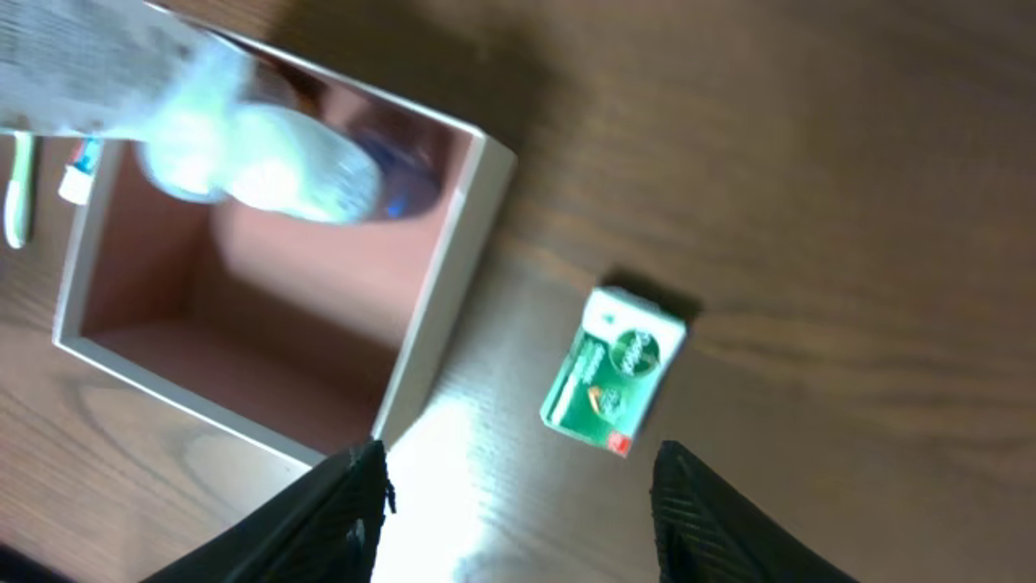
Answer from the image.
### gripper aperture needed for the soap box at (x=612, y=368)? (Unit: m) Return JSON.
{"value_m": 0.053}

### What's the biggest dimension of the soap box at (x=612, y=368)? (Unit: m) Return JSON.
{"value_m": 0.091}

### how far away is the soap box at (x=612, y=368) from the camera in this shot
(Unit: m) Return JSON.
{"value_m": 0.301}

